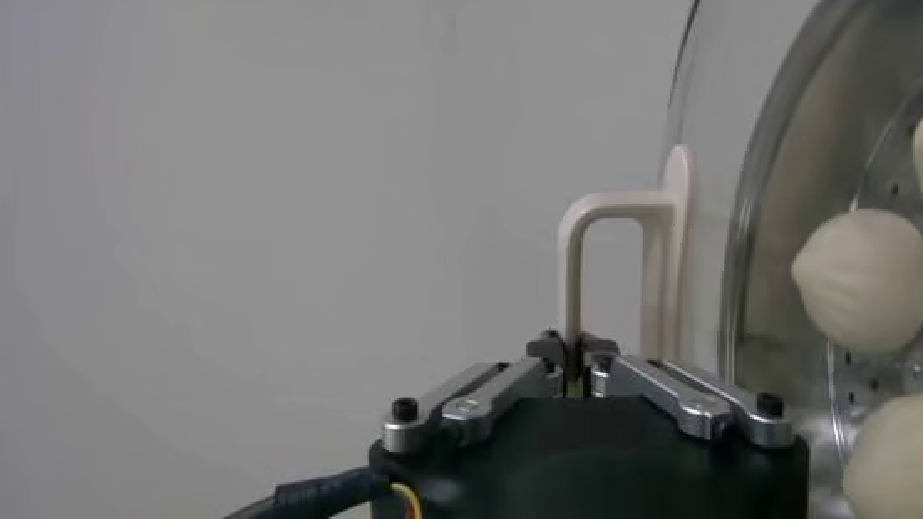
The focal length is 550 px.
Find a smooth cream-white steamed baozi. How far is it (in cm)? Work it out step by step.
Position in the image: (865, 278)
Edge pixels: (843, 213), (888, 350)
Span in pixels = sqrt((888 - 843)**2 + (350 - 213)**2) = 144 px
Real span ~ 7.5 cm
Depth = focal length * real span / span in pixels = 550 * 7.5 / 144 = 28.6 cm
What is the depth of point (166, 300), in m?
0.56
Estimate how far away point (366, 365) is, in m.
0.58
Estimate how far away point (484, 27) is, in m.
0.54
